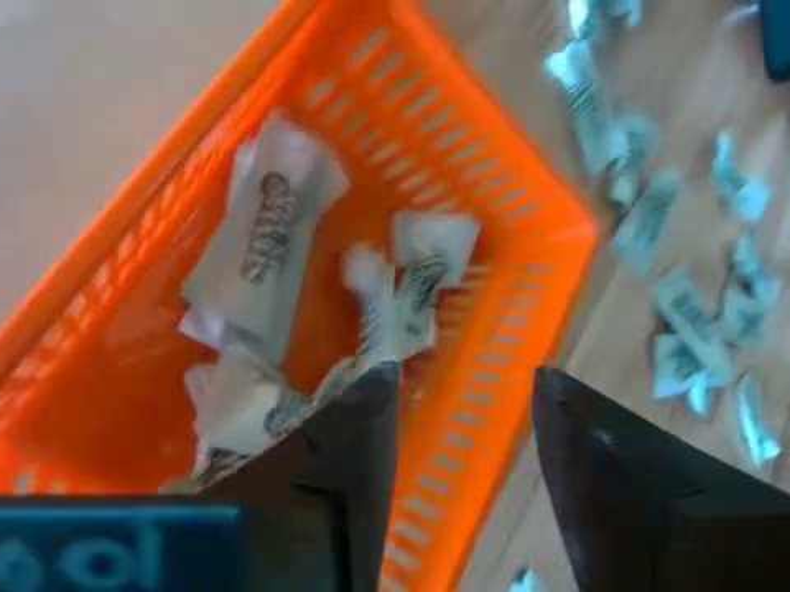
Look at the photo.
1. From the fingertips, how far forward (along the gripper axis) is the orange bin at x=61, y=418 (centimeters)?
1.7 centimeters along the approach axis.
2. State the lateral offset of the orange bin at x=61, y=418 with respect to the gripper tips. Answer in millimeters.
From here, 101 millimeters to the left.
